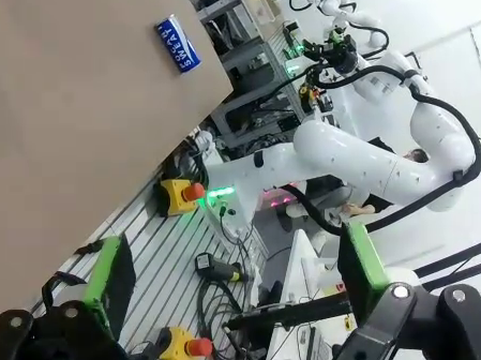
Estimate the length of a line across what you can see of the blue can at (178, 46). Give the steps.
Real size ≈ 13.0 cm
Edges: (164, 20), (191, 68)
Size in the image = √((191 - 164)² + (68 - 20)²) = 55 px
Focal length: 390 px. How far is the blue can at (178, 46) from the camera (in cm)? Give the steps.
Distance = focal length · real size / size in the image = 390 · 13.0 / 55 = 92.2 cm
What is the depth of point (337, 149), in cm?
90.2
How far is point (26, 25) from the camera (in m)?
0.52
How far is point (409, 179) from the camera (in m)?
0.86
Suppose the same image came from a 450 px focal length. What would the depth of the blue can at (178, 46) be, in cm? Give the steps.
Distance = focal length · real size / size in the image = 450 · 13.0 / 55 = 106.4 cm
